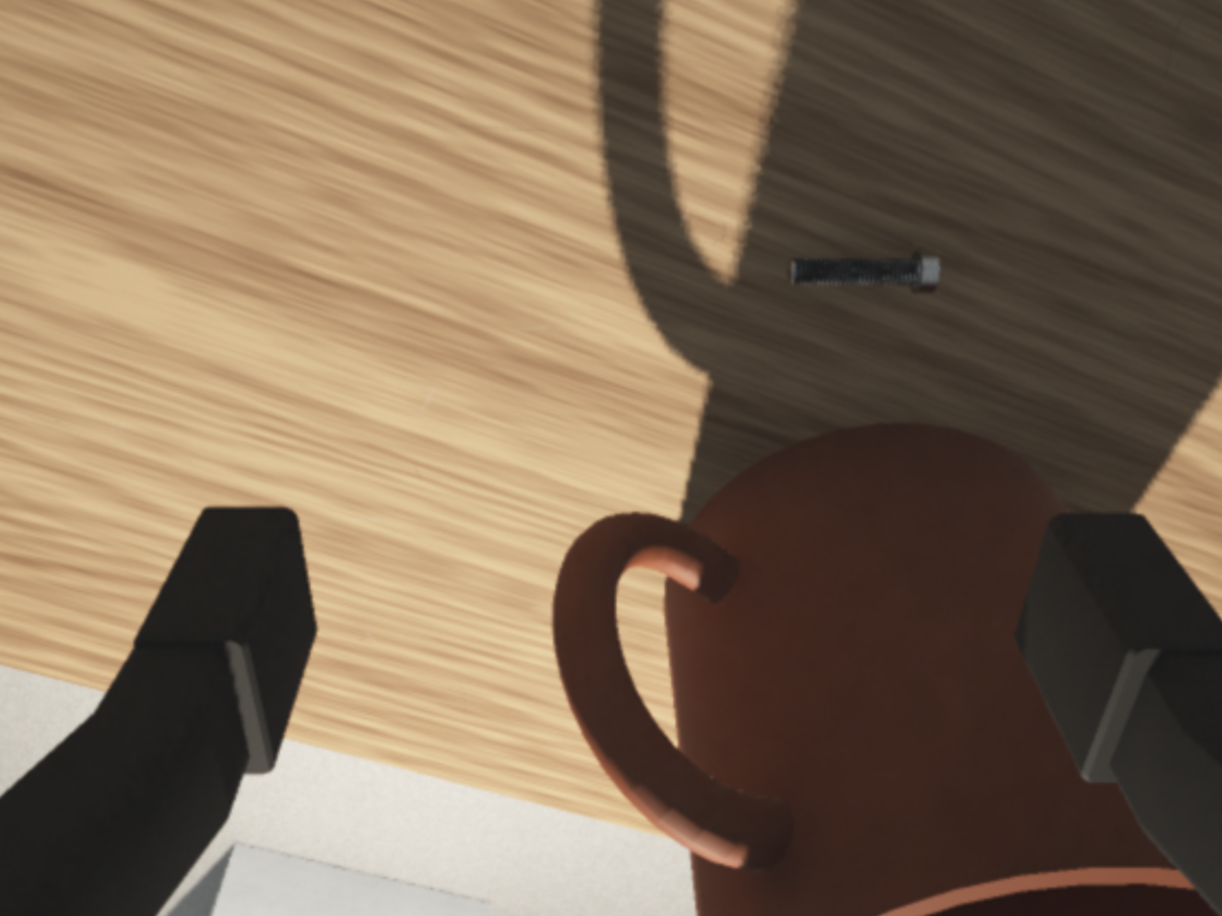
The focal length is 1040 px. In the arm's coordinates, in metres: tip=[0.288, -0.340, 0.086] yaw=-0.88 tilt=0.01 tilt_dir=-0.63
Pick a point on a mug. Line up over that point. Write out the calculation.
Mug: at (862, 709)
Where the gripper would land: (633, 283)
Offset right in the picture ~ 0.031 m
Offset up in the picture ~ -0.036 m
Picture right, in the arm's axes = (cos(yaw), sin(yaw)) = (cos(-0.88), sin(-0.88)) = (0.637, -0.771)
Picture up, in the arm's axes = (-sin(yaw), cos(yaw)) = (0.771, 0.637)
Move = offset right * picture right + offset up * picture up = 0.031 * (0.637, -0.771) + (-0.036) * (0.771, 0.637) = (-0.008, -0.047) m
Target = tip + move = (0.288, -0.340) + (-0.008, -0.047) = (0.280, -0.387) m
Distance to move = sqrt((-0.008)**2 + (-0.047)**2) = 0.048 m
Lined up already (within 0.02 m)? 0.048 >= 0.02, so no
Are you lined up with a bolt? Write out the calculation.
Bolt: at (871, 272)
Where the gripper would land: (633, 283)
Offset right in the picture ~ 0.041 m
Offset up in the picture ~ 0.005 m
Picture right, in the arm's axes = (cos(yaw), sin(yaw)) = (cos(-0.88), sin(-0.88)) = (0.637, -0.771)
Picture up, in the arm's axes = (-sin(yaw), cos(yaw)) = (0.771, 0.637)
Move = offset right * picture right + offset up * picture up = 0.041 * (0.637, -0.771) + 0.005 * (0.771, 0.637) = (0.030, -0.028) m
Target = tip + move = (0.288, -0.340) + (0.030, -0.028) = (0.318, -0.368) m
Distance to move = sqrt(0.030**2 + (-0.028)**2) = 0.041 m
Lined up (within 0.02 m)? 0.041 >= 0.02, so no
